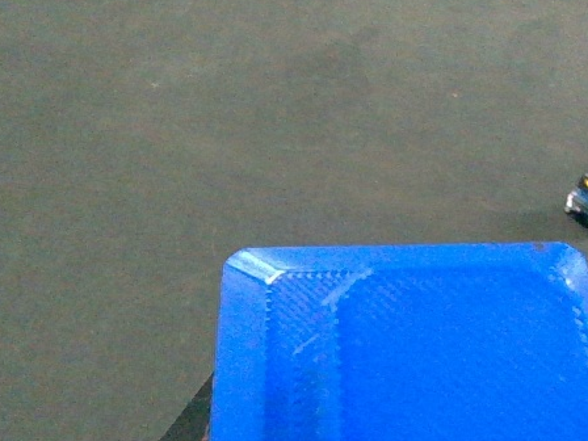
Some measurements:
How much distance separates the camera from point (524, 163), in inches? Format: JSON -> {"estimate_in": 16.6}
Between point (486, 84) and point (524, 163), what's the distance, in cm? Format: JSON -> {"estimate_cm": 13.4}
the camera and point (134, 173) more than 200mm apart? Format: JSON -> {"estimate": true}
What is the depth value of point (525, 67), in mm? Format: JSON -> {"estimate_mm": 547}
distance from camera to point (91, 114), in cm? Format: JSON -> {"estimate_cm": 49.8}
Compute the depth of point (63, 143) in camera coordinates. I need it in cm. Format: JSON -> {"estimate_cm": 46.5}
